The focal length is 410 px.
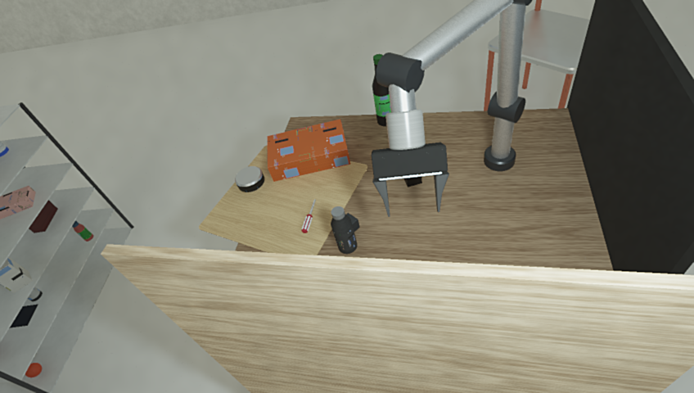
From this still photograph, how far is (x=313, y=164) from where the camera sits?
1219 mm

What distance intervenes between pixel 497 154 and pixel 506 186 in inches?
3.49

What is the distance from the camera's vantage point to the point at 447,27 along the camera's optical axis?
0.747 meters

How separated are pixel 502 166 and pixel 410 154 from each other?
0.446 meters

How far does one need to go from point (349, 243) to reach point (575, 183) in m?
0.599

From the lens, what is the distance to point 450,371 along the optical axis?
81.3 cm

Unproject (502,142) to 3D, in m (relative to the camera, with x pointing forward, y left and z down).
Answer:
(1.062, -0.400, -0.140)

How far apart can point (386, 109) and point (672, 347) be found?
915 millimetres

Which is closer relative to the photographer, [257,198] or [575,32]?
[257,198]

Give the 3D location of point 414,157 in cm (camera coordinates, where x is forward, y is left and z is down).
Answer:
(77.1, -12.6, -7.3)

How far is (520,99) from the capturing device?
0.972 meters

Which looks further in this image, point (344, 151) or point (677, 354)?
point (344, 151)

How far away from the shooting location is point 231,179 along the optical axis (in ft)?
7.604

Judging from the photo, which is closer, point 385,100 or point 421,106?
point 385,100

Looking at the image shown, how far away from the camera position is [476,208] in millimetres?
1052

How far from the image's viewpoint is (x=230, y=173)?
7.717 ft

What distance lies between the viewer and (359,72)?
2.834m

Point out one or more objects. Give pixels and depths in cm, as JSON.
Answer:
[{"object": "box", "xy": [307, 151], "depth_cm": 122.1}, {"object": "bottle", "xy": [343, 231], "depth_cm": 95.9}, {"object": "can", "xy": [250, 179], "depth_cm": 122.0}]
